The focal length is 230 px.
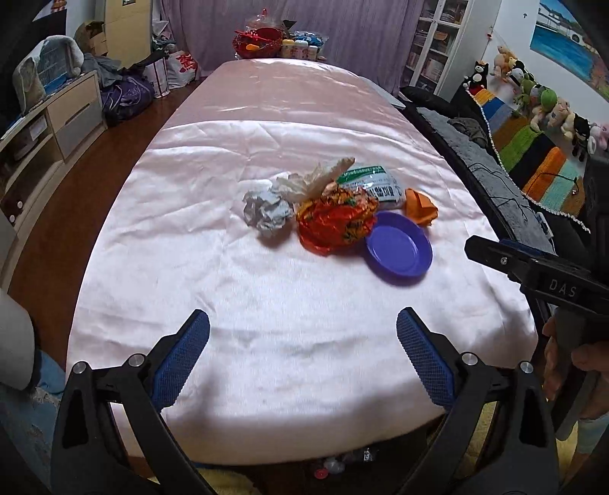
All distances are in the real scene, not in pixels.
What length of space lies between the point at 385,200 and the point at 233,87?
46.3 cm

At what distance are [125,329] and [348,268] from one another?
0.197 m

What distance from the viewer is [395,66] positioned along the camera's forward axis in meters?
1.714

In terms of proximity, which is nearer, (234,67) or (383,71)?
(234,67)

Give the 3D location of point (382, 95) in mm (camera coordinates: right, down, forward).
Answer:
(427, -829, 1055)

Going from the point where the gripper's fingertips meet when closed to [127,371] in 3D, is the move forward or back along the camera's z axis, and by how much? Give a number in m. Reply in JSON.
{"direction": "back", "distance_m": 0.076}

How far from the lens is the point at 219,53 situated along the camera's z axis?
1.551m

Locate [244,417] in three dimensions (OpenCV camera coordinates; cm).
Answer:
(-3.9, 11.1, 11.7)

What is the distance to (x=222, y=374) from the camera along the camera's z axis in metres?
0.134

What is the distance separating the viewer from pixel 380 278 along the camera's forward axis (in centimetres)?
20.2

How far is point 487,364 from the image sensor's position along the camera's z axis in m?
0.156

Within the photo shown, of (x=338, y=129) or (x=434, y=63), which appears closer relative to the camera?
(x=338, y=129)

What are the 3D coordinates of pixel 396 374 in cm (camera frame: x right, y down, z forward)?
(6.9, 9.9, 15.0)

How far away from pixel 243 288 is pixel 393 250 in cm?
14.7

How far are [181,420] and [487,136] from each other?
1.856 meters

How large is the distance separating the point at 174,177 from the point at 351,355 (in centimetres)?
25.9

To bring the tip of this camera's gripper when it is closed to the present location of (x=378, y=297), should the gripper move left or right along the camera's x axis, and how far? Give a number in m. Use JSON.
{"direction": "right", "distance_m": 0.063}

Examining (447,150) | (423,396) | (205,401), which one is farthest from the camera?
(447,150)

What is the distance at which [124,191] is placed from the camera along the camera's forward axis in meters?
0.214

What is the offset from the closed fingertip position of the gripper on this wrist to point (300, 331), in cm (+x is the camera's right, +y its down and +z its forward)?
(-0.3, 2.8, 3.3)

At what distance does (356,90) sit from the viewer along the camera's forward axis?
568 mm

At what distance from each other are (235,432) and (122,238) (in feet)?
0.649

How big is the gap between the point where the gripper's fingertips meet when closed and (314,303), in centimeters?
5.0

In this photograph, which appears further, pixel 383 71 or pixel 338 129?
pixel 383 71

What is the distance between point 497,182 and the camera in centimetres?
83.1

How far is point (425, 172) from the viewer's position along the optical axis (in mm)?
332

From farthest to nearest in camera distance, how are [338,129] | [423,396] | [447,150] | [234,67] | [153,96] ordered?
1. [153,96]
2. [447,150]
3. [234,67]
4. [338,129]
5. [423,396]
